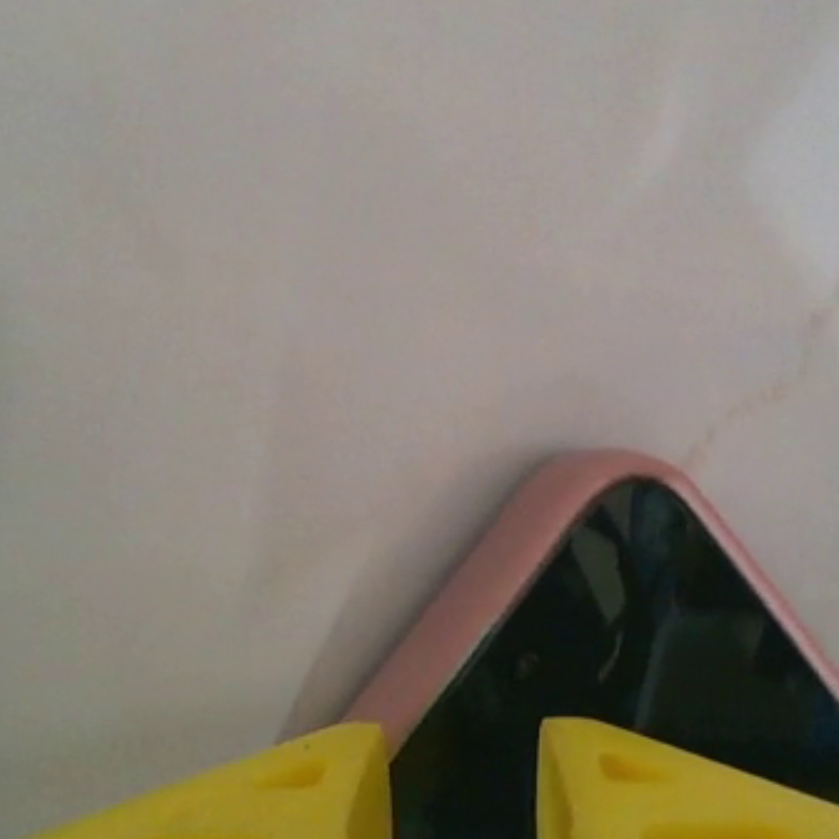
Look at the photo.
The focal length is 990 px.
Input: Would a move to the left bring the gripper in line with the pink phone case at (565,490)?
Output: no
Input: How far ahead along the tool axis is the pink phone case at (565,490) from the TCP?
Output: 0.030 m
